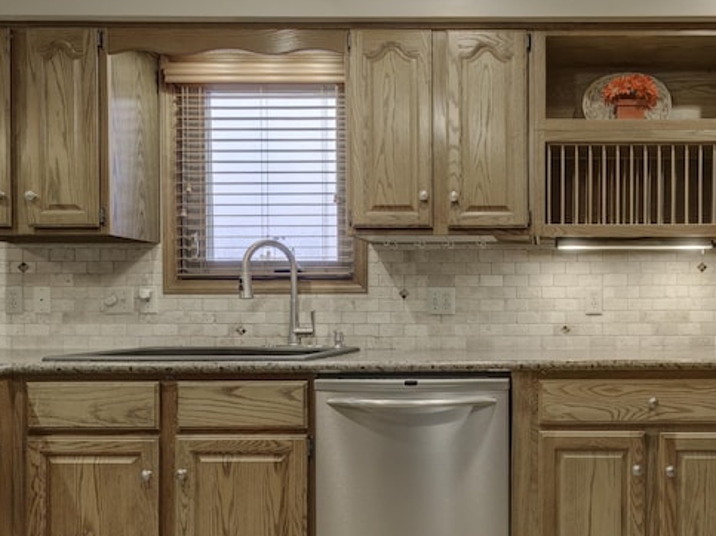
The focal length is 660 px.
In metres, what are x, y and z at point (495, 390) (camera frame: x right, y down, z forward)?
(0.44, 0.39, 2.10)

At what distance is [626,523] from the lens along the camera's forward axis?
6.78ft

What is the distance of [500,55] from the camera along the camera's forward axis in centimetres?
239

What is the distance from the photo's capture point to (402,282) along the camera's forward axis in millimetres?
2746

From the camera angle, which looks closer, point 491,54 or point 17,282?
point 491,54

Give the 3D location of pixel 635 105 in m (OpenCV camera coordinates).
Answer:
(1.05, -0.61, 2.45)

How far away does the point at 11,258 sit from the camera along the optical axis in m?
2.85

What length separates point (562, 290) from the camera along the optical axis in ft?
8.80

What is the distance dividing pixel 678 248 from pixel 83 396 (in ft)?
7.32

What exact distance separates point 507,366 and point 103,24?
75.8 inches

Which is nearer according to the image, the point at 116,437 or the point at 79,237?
the point at 116,437

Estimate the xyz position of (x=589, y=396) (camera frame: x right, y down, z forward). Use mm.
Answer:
(741, 411, 2090)

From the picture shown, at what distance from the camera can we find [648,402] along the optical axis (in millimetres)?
2071

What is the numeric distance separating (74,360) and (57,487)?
0.40 m

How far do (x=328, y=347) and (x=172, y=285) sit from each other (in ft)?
2.35

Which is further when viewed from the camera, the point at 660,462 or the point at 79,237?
the point at 79,237

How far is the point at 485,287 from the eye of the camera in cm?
271

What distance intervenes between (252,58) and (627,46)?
4.90 ft

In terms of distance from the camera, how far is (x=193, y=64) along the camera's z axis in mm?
2801

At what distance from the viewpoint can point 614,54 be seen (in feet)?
8.40

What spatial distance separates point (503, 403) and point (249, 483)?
847mm
